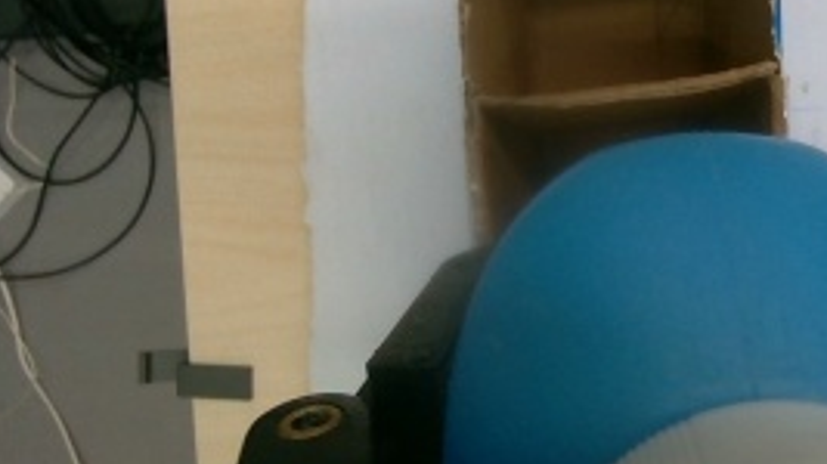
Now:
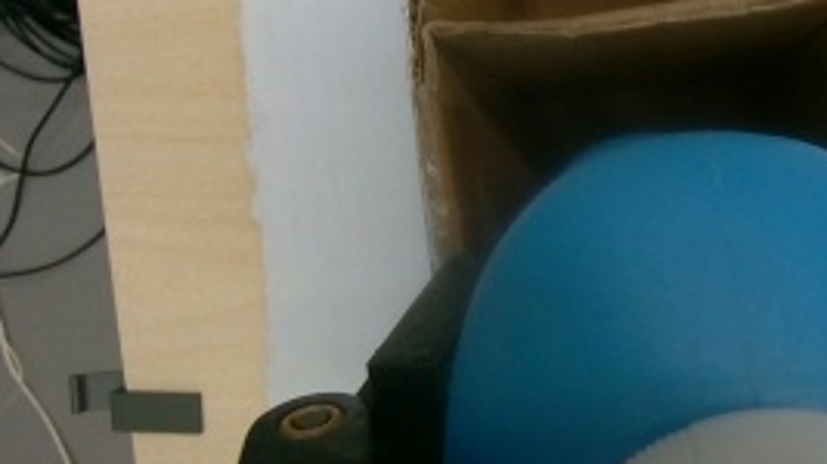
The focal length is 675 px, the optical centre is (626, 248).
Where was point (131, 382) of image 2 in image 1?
[194, 356]
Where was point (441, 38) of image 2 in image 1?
[484, 106]
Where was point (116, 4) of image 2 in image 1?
[200, 50]
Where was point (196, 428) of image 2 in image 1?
[247, 395]
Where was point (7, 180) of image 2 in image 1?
[31, 189]
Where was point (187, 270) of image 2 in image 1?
[246, 264]
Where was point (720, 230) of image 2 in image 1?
moved
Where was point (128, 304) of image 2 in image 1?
[196, 291]
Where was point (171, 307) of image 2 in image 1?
[232, 295]
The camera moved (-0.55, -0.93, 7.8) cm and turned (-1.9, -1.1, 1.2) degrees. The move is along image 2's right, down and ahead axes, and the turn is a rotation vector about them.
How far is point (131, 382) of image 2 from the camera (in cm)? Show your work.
Match in image 1: (194, 356)
Lens distortion: small
With the camera's turn undone = (194, 356) rotated by (1.9, 1.1, -1.2) degrees = (216, 341)
Shift in x = 216 − 131 = 85 px
Pixels from centre = 216 − 626 = -410 px
Depth = (focal length × move right − pixels from centre × move ahead) / shift = (675 × (-0.55) − (-410) × 7.8) / 85 = (-371.25 − (-3198)) / 85 = 2826.75 / 85 = 33.3 cm
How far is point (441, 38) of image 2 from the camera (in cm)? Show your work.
Match in image 1: (484, 106)
Lens distortion: small
With the camera's turn undone = (484, 106) rotated by (1.9, 1.1, -1.2) degrees = (493, 86)
Shift in x = 493 − 441 = 52 px
Pixels from centre = 493 − 626 = -133 px
Depth = (focal length × move right − pixels from centre × move ahead) / shift = (675 × (-0.55) − (-133) × 7.8) / 52 = (-371.25 − (-1037.4)) / 52 = 666.15 / 52 = 12.8 cm
